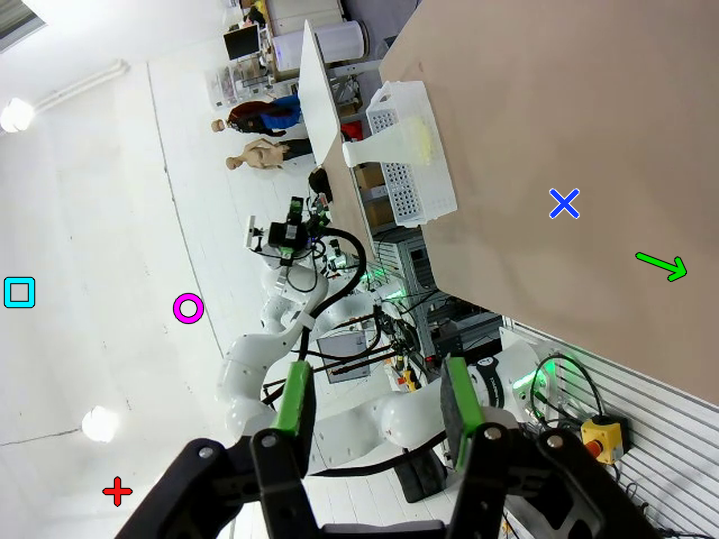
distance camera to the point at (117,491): 3.3 m
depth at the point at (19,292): 3.4 m
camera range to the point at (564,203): 0.5 m
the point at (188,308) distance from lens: 3.9 m
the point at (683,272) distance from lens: 0.3 m
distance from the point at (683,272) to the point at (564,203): 0.2 m
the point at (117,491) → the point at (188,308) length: 2.1 m
